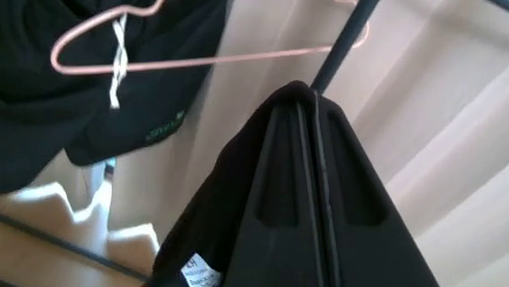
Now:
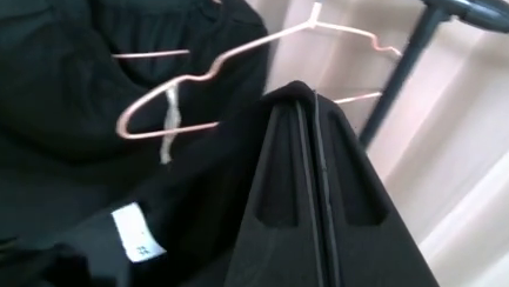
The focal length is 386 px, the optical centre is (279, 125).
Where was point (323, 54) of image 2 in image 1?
[285, 5]
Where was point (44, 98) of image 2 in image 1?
out of view
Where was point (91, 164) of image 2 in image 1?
[29, 102]
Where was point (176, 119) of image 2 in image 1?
[123, 58]
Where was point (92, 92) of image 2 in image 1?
[26, 22]
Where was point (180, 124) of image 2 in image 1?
[127, 63]
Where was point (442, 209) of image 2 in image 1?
[392, 170]
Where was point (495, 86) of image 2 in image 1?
[452, 50]
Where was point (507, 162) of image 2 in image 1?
[456, 127]
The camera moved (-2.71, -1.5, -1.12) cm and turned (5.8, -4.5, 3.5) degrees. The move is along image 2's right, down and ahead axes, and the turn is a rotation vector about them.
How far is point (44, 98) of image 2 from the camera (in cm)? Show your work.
In image 1: out of view, so can't triangulate
Depth ~ 45.1 cm
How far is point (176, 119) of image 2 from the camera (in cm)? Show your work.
In image 1: (123, 58)
Lens distortion: small
Without the rotation = (123, 58) rotated by (-5.8, 4.5, -3.5) degrees = (156, 107)
Parallax in x = 156 - 176 = -20 px
Pixels from centre = 156 - 279 = -123 px
Depth = (focal length * move right - pixels from centre * move ahead) / parallax = (386 * (-2.71) - (-123) * (-1.12)) / (-20) = (-1046.06 - 137.76) / (-20) = -1183.82 / (-20) = 59.2 cm
